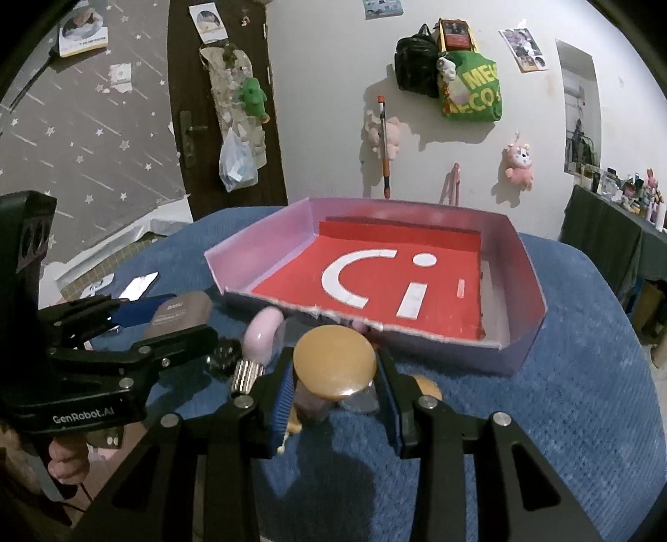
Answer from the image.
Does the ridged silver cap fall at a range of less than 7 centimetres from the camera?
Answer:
No.
